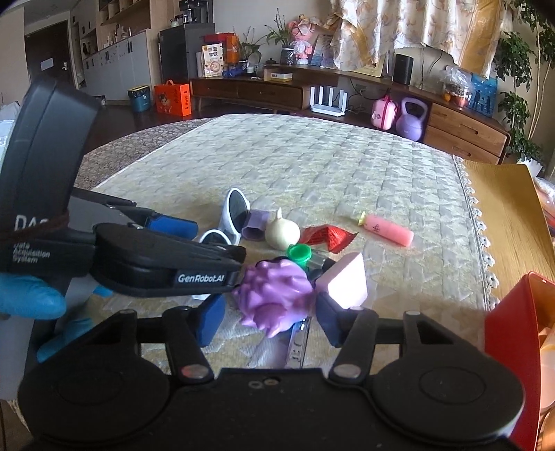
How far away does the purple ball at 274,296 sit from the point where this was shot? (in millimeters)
150 millimeters.
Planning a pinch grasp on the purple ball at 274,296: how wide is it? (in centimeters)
It's about 4.6 centimeters across.
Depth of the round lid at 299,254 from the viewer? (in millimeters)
Estimated at 175 millimeters.
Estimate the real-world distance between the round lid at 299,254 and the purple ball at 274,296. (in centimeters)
Just about 3.9 centimeters.
